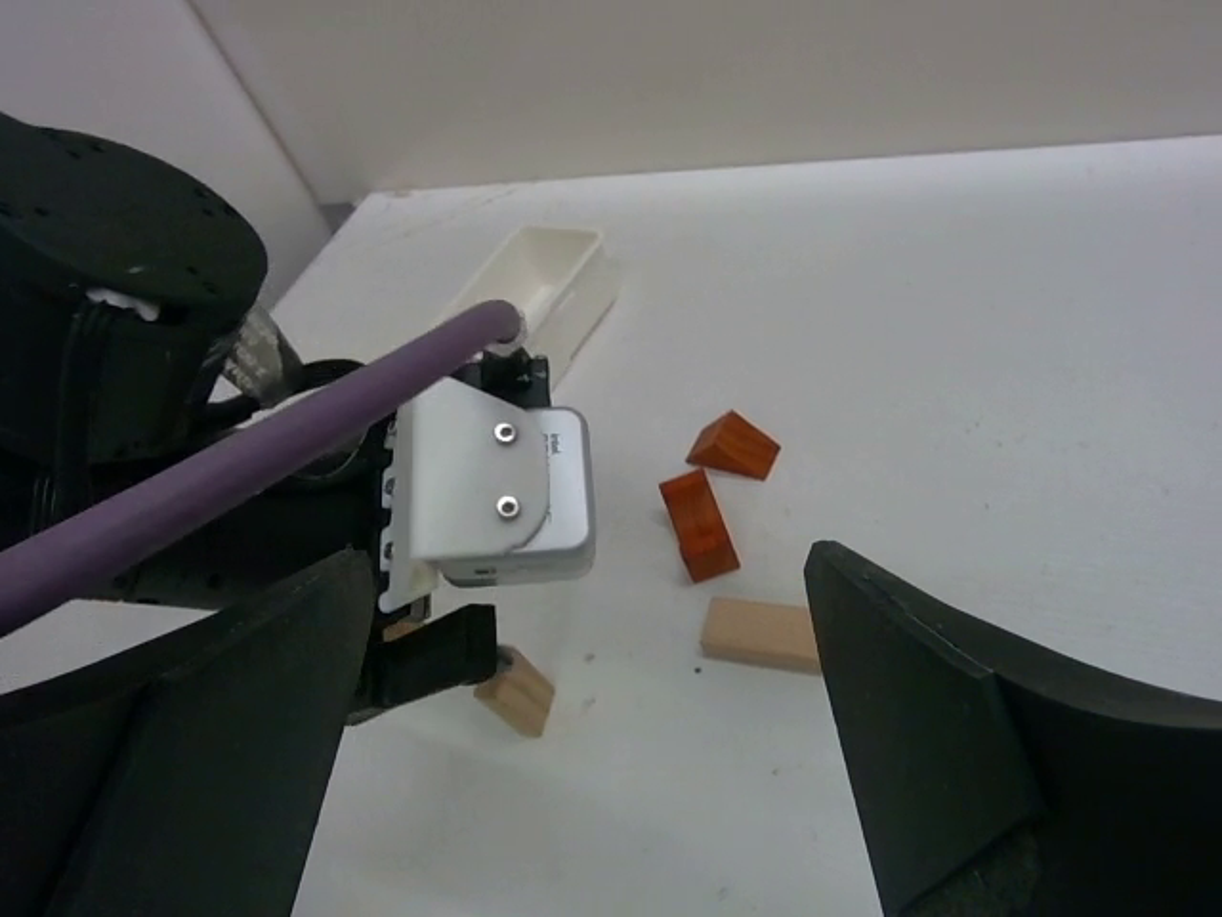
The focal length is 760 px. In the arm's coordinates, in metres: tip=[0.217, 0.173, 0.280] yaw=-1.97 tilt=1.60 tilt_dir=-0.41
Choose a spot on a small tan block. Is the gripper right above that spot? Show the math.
Small tan block: pixel (766, 635)
Going straight down, the gripper lands at: (796, 880)
Offset right in the image ≈ 0.005 m, after correcting for the viewing angle (in raw pixels, the point is left of the landing spot)
Offset up in the image ≈ 0.114 m
Image right, in the arm's axes = (cos(yaw), sin(yaw)) = (cos(-1.97), sin(-1.97)) = (-0.389, -0.921)
Image up, in the arm's axes = (-sin(yaw), cos(yaw)) = (0.921, -0.389)
Move = offset right × image right + offset up × image up = 0.005 × (-0.389, -0.921) + 0.114 × (0.921, -0.389) = (0.103, -0.049) m
New position = tip + move = (0.217, 0.173) + (0.103, -0.049) = (0.320, 0.124) m
Length of the move = √(0.103² + (-0.049)²) = 0.114 m
Lined up (within 0.02 m)? 0.114 ≥ 0.02, so no
